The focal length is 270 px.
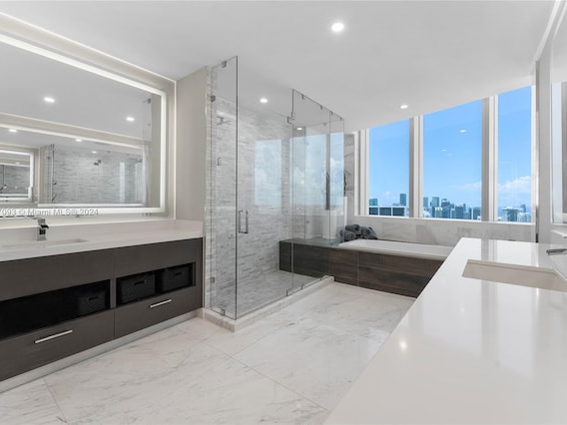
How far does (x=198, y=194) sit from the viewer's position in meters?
2.93

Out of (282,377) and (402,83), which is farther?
(402,83)

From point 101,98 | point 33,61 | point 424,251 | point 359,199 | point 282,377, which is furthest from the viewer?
point 359,199

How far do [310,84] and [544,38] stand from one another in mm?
2097

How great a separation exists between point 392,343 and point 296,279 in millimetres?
3070

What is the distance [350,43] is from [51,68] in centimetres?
261

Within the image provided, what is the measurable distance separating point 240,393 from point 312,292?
6.58 ft

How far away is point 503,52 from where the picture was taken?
2400mm

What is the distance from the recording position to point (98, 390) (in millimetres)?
1753

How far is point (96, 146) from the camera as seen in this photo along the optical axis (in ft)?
8.75

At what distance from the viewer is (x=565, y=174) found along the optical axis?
5.78 ft

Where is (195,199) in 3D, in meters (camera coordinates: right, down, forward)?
(-0.97, -0.15, 2.96)

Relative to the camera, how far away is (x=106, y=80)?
8.72 feet

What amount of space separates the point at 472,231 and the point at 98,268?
509cm

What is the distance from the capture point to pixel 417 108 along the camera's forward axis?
385 cm

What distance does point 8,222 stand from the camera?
7.03 ft

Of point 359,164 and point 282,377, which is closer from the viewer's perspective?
point 282,377

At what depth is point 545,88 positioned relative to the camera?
2.30 metres

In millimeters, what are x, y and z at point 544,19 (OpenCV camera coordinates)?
(1987, -1469, 1977)

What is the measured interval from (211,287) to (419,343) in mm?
2614

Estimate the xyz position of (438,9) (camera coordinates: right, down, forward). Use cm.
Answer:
(114, -149, 192)

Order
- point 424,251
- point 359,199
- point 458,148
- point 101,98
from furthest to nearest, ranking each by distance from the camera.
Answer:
point 359,199
point 458,148
point 424,251
point 101,98

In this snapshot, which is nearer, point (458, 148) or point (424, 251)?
point (424, 251)
